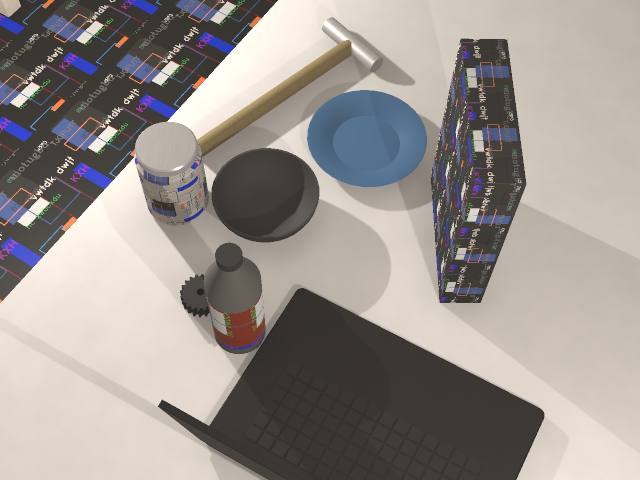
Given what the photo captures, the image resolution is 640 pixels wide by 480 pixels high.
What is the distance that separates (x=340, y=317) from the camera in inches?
45.73

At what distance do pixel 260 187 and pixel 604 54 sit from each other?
587mm

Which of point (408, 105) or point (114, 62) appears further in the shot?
point (114, 62)

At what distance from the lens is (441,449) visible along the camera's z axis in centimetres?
107.6

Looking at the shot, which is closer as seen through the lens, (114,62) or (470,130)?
(470,130)

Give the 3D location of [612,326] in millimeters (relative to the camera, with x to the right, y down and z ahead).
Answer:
(381, 113, 1175)

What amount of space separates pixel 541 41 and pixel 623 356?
0.534m

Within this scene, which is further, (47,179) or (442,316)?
(47,179)

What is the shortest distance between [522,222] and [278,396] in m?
0.422

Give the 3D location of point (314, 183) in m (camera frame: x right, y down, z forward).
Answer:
(-0.007, -0.077, 1.229)

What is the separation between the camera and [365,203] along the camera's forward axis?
1.263 m

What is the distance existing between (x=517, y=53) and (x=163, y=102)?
1198 millimetres

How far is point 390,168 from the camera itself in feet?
4.212

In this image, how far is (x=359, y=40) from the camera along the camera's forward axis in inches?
54.40

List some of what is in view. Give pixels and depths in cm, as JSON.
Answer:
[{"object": "laptop", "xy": [363, 407], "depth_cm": 110.1}, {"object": "box", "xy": [476, 170], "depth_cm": 95.0}]

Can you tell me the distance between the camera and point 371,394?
1.110 meters

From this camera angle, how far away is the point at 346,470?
3.483 feet

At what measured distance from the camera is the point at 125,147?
90.12 inches
